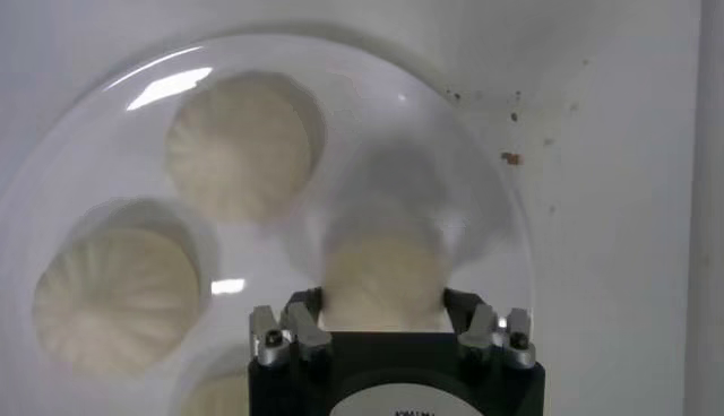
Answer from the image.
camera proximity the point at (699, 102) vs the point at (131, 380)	the point at (131, 380)
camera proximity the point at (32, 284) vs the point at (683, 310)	the point at (32, 284)
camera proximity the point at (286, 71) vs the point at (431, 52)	the point at (286, 71)
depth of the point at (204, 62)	8.3 in
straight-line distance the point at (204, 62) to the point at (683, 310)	15.0 in
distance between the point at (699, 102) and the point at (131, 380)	17.6 in
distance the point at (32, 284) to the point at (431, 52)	11.1 in
